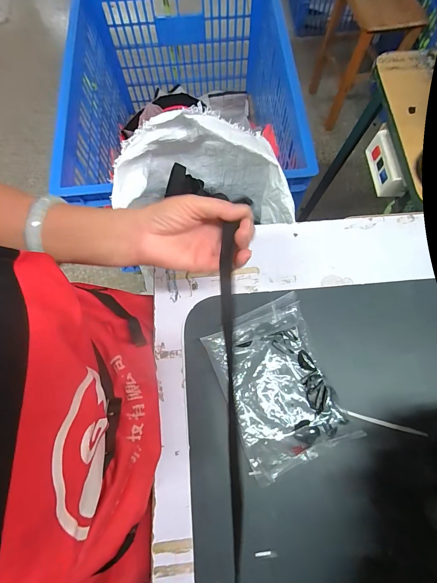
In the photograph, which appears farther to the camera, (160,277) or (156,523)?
(160,277)

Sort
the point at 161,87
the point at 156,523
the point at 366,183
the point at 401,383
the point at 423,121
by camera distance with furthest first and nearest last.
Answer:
the point at 366,183, the point at 161,87, the point at 423,121, the point at 401,383, the point at 156,523

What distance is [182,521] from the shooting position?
337 mm

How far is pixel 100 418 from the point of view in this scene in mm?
228

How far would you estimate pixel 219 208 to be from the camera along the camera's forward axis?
0.944ft

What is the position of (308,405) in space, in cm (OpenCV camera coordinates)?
(11.3, 14.3, 37.3)

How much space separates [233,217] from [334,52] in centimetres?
147.7

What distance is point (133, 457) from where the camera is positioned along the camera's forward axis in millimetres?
310

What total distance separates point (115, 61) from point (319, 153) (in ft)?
3.030

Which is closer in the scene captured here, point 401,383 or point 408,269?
point 401,383

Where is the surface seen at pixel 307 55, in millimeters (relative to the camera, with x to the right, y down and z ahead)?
(445, -1181, 1490)

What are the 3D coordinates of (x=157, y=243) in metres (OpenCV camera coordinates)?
(-0.059, -0.047, 0.287)

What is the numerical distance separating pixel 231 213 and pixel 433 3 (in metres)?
1.505

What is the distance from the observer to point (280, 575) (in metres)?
0.318

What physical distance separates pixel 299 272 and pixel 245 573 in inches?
14.20

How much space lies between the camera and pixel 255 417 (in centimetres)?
36.9

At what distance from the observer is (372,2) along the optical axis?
1109 mm

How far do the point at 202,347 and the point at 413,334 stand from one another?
291 millimetres

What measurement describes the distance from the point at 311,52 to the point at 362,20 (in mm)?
411

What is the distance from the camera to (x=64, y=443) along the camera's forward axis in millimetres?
199

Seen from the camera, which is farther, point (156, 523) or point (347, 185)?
point (347, 185)

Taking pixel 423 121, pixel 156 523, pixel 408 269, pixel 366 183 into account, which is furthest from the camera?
pixel 366 183

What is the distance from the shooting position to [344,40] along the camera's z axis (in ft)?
4.150
